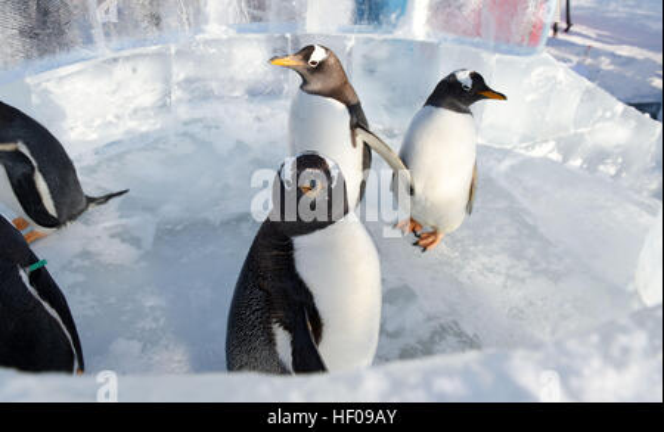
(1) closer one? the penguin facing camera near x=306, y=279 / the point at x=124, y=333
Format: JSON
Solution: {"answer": "penguin facing camera near x=306, y=279"}
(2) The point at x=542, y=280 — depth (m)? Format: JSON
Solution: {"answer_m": 1.97}
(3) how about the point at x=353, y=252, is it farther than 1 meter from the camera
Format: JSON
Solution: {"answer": true}
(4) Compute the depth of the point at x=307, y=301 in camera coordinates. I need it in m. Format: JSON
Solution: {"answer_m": 1.39}
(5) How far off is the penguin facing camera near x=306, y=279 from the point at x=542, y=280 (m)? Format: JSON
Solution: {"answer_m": 0.96}
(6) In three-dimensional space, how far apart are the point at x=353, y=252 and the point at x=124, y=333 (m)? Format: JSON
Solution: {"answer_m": 0.77}
